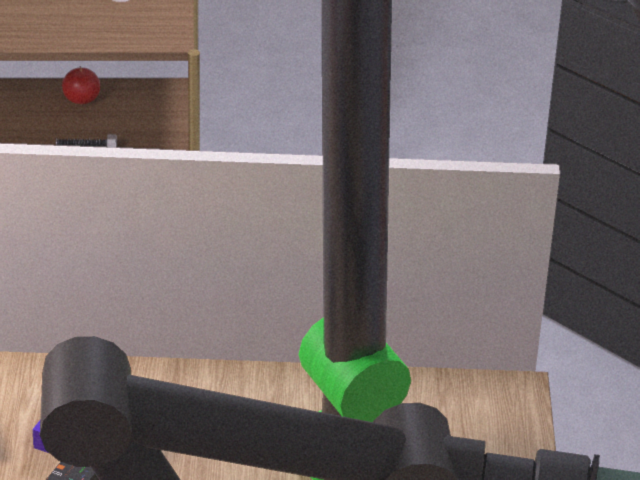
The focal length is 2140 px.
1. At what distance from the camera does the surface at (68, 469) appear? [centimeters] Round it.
241 cm
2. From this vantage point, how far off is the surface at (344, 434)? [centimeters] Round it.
216 cm
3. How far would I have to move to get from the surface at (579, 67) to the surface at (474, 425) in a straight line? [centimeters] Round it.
135 cm
